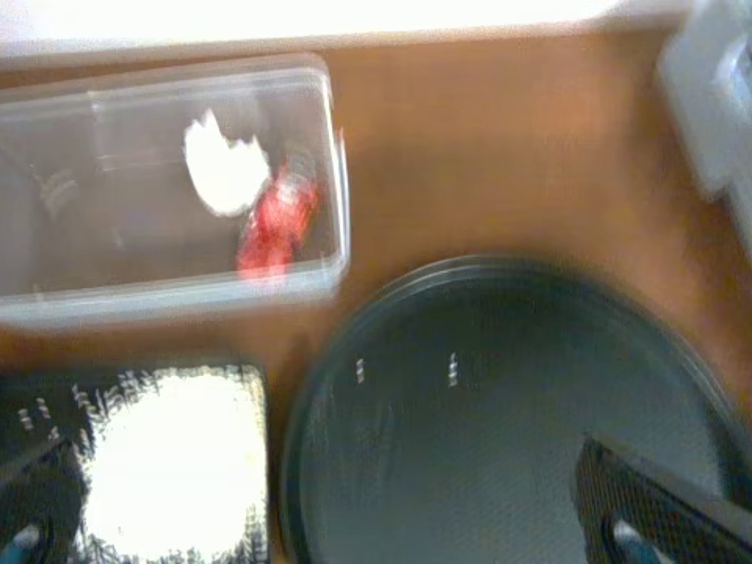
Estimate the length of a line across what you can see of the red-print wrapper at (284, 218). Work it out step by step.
Real span: about 5.4 cm
Endpoints: (254, 208), (307, 227)
Apparent span = sqrt((307 - 254)^2 + (227 - 208)^2) = 56 px
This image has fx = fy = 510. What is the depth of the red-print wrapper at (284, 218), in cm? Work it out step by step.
Distance from the camera = focal length * real span / apparent span = 510 * 5.4 / 56 = 49.2 cm
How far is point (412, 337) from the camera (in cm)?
44.3
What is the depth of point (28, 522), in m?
0.08
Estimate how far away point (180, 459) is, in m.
0.42
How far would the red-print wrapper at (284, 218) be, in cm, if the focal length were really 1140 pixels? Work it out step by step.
Distance from the camera = focal length * real span / apparent span = 1140 * 5.4 / 56 = 109.9 cm
